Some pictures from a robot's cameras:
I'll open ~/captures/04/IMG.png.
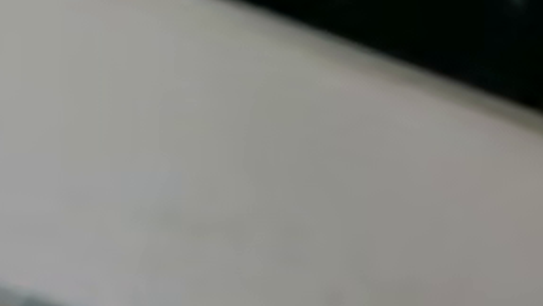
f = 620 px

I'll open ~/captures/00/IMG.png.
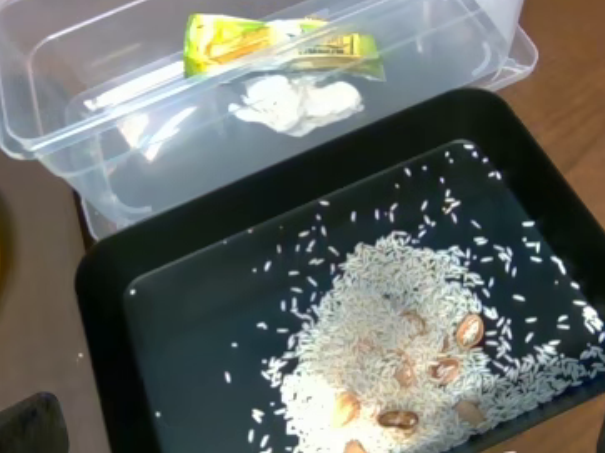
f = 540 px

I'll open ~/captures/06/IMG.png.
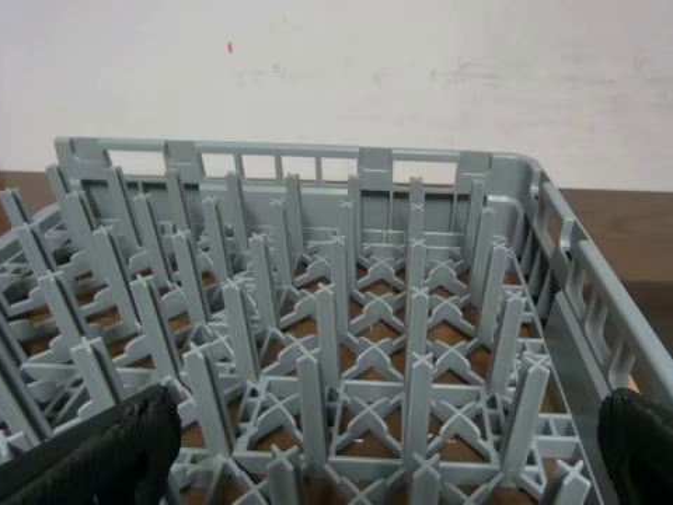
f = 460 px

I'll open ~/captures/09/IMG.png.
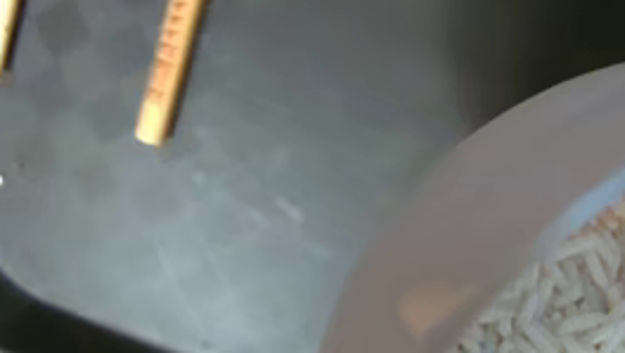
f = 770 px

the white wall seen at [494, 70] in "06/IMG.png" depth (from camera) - 20 inches
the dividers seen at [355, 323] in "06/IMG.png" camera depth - 14 inches
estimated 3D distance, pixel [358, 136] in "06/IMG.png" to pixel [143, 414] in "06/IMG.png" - 21 inches
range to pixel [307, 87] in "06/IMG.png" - 22 inches
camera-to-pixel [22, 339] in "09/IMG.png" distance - 8 inches
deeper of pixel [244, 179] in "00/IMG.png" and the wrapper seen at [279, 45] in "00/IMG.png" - pixel [244, 179] in "00/IMG.png"
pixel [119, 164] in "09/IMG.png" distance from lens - 8 inches
